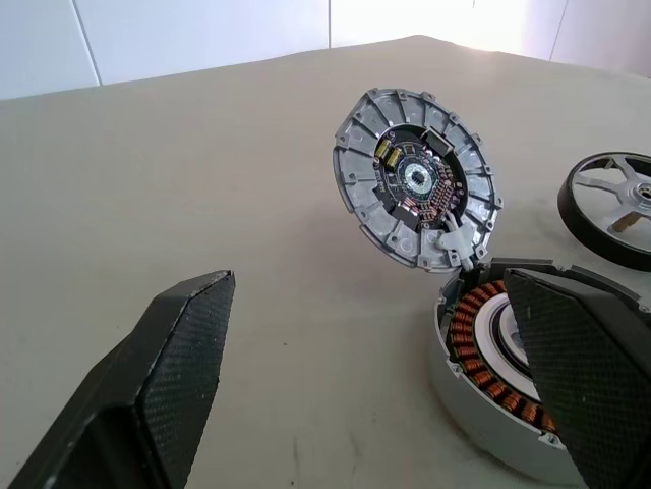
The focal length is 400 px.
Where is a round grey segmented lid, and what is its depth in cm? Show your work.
Pixel: (414, 173)
Edge pixels: (350, 113), (486, 250)
Size in pixels = √((486 - 350)² + (250 - 113)²) = 193 px
Real size ≈ 7.9 cm
Depth = focal length · real size / size in pixels = 400 · 7.9 / 193 = 16.4 cm
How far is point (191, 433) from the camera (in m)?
0.07
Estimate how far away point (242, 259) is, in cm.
20.1
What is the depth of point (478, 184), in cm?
17.4
